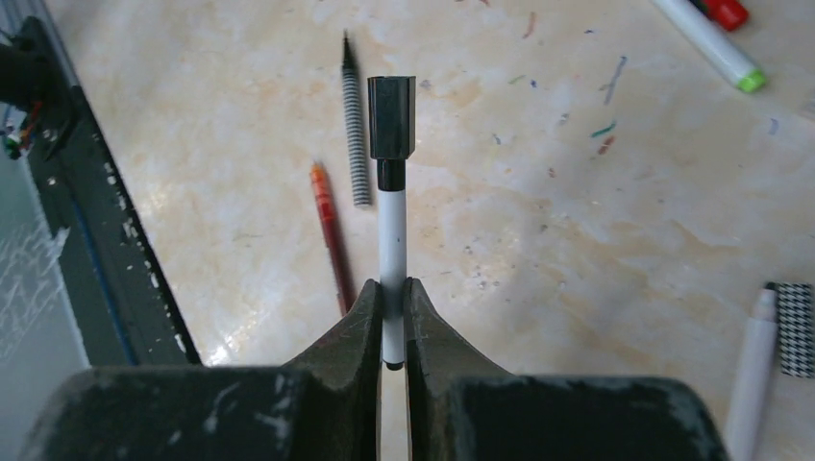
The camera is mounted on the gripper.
- What would the black cap seen at (391, 90) measure tip to tip, in centimeters? A rough figure will do.
= 2
- Work out how far the black cap seen at (391, 90) is from the camera's viewpoint. [centimeters] A rough figure will do.
= 12
